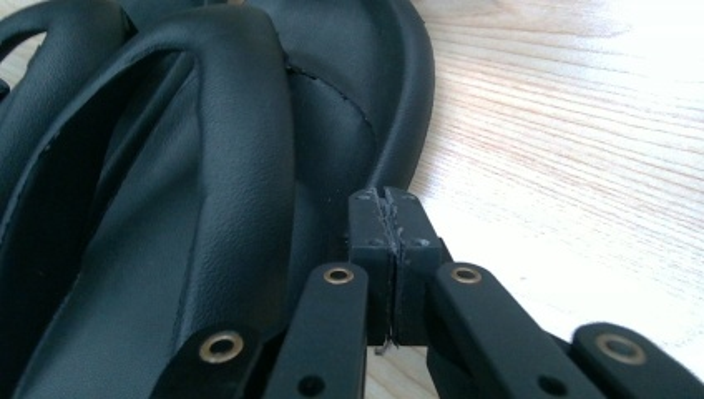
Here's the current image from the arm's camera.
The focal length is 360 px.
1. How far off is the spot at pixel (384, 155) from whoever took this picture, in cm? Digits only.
12.0
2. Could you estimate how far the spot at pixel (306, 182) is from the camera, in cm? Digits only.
14.8
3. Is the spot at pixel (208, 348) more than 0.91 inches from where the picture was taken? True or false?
True
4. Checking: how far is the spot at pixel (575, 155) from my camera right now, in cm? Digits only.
12.4
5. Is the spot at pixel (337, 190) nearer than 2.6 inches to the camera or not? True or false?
False
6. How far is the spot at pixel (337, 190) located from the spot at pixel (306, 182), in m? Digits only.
0.017
